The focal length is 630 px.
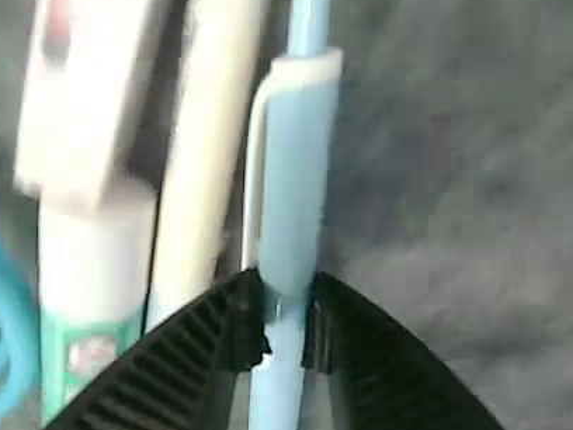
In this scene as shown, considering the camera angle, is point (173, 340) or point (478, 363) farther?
point (478, 363)

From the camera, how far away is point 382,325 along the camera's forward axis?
114 millimetres

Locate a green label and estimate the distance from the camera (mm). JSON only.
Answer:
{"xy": [91, 359], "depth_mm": 131}

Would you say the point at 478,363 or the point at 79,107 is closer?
the point at 79,107

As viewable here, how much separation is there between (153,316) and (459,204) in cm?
6.7

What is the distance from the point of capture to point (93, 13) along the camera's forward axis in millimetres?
98

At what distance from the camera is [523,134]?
0.377 ft

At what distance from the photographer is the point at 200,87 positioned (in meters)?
0.11

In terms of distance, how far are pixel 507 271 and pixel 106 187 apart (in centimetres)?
8.1

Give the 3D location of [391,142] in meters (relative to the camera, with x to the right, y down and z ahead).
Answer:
(0.020, -0.014, 0.119)

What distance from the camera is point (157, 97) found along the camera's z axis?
4.69 inches

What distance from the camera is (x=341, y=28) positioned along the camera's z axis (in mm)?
109

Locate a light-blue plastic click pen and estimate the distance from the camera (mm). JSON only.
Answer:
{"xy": [290, 179], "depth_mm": 112}

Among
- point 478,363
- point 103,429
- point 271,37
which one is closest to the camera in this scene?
point 103,429

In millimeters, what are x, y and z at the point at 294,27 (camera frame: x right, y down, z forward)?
(1, -31, 105)

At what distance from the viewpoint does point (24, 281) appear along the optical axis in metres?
0.14

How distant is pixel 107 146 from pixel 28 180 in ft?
0.05

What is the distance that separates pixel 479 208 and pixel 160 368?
0.07m

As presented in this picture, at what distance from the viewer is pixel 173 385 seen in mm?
100

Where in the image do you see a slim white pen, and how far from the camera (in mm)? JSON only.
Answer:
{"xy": [211, 108], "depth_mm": 113}
